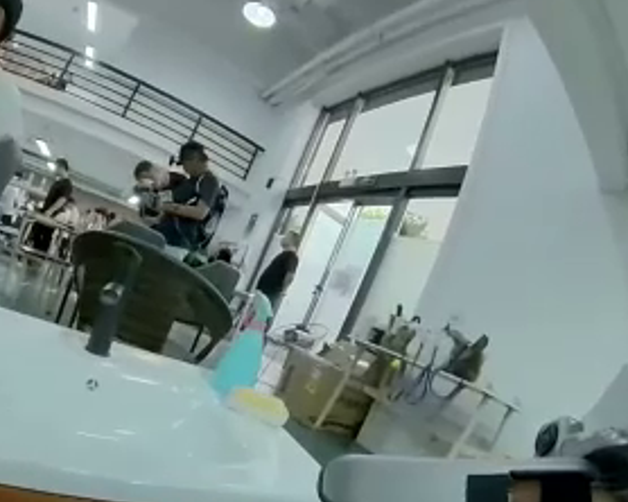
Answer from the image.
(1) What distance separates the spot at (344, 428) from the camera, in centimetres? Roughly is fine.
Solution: About 242 centimetres.
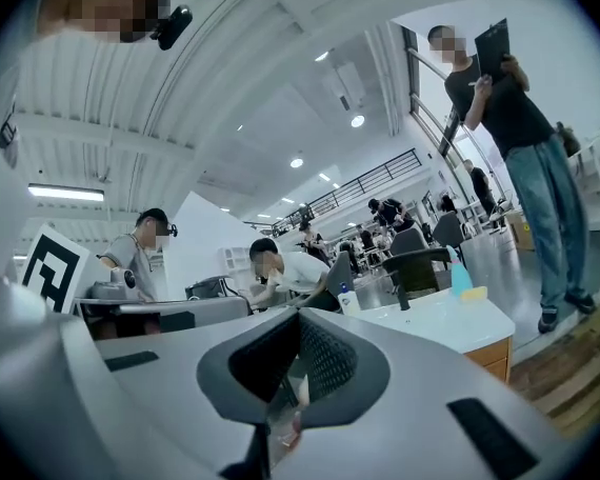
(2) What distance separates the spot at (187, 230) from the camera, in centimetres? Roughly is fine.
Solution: About 311 centimetres.
